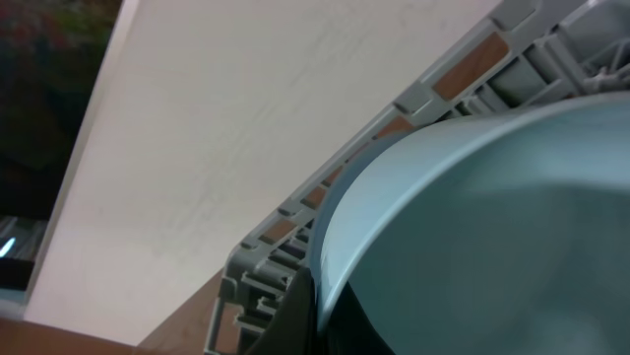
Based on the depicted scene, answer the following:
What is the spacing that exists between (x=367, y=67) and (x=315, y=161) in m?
0.178

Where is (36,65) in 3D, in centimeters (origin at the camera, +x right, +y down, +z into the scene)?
(-52.3, -20.9, 60.1)

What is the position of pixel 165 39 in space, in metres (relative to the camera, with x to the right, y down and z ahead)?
(-0.193, -0.179, 0.419)

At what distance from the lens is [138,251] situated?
73.3 cm

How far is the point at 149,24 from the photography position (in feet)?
1.336

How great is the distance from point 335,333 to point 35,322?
1371mm

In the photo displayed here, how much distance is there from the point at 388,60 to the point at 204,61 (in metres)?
0.249

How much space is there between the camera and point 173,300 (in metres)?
0.883

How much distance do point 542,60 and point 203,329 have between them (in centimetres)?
73.1

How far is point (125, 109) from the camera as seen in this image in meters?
0.490

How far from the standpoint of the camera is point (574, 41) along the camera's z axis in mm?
238

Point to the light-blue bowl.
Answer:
(472, 227)

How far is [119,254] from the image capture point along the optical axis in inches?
29.35

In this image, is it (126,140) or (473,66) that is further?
(126,140)

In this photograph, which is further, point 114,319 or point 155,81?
point 114,319

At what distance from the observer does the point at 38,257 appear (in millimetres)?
790

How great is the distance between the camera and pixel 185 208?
0.630 m
